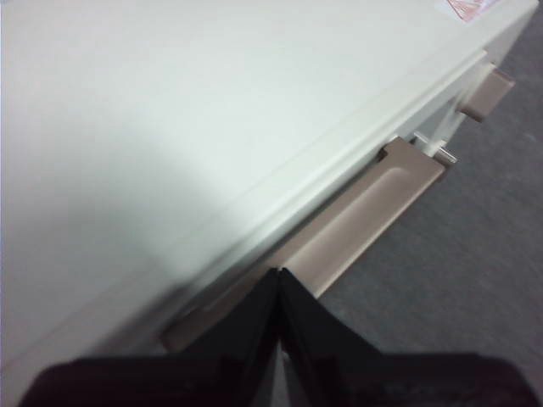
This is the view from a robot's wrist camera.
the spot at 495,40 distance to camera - 21.0 centimetres.
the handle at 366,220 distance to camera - 14.7 centimetres.
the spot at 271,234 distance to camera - 14.3 centimetres.
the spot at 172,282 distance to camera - 12.7 centimetres.
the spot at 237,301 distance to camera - 13.2 centimetres.
